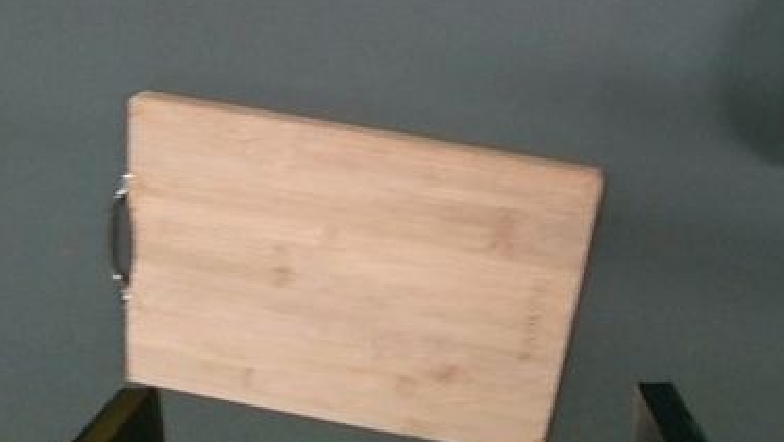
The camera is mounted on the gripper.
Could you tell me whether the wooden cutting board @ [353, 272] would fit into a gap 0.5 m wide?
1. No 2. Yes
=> 2
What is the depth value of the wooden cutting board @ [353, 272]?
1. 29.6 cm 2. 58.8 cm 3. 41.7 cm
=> 2
